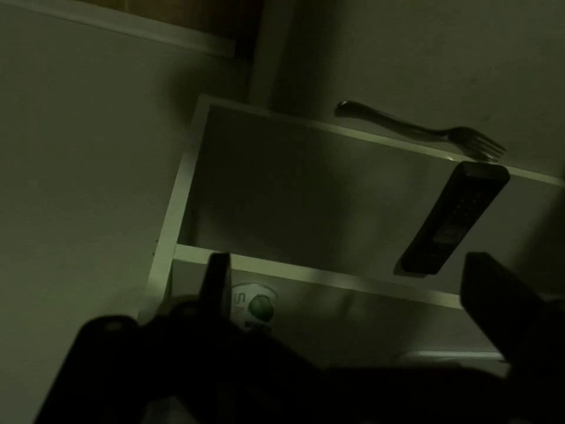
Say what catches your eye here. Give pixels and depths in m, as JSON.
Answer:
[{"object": "fork", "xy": [416, 129], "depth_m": 0.458}, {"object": "bottle", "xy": [258, 306], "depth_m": 0.357}, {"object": "black remote", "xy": [455, 218], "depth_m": 0.516}]

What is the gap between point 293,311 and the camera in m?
0.36

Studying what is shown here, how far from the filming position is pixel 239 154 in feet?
1.58

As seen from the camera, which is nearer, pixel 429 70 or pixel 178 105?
pixel 429 70

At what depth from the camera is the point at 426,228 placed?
551 millimetres

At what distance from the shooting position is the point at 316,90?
42.9cm

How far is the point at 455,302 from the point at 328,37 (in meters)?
0.25

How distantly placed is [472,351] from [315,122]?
26.9 cm

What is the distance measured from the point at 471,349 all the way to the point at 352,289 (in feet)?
0.49

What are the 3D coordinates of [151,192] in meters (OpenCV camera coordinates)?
(-0.253, -0.038, 0.826)

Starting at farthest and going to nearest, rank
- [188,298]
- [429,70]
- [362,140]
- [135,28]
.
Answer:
[135,28] > [362,140] > [429,70] > [188,298]

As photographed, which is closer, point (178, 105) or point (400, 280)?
point (400, 280)

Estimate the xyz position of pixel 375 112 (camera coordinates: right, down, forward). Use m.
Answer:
(0.094, -0.101, 0.444)

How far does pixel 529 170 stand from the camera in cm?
49.7

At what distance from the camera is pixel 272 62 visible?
417 mm

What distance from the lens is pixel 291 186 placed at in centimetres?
51.5

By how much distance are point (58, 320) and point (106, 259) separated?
12.0cm

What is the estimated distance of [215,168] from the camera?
19.43 inches
